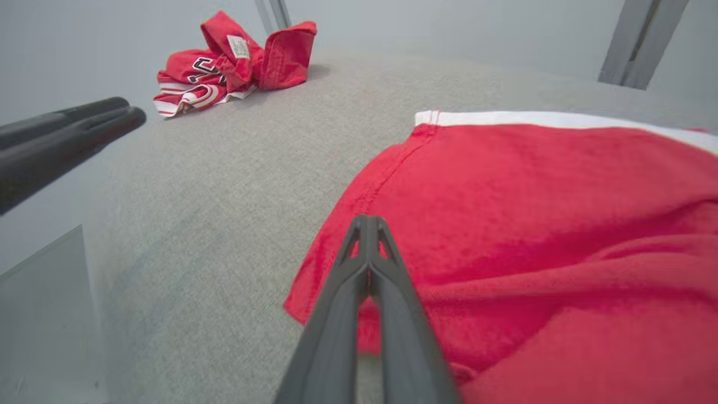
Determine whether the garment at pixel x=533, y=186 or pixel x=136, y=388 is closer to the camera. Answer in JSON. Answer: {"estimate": "garment at pixel x=533, y=186"}
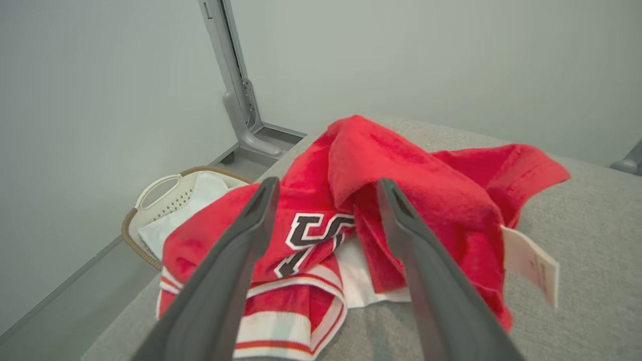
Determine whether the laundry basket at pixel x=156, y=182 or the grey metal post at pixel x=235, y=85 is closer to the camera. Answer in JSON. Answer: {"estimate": "laundry basket"}
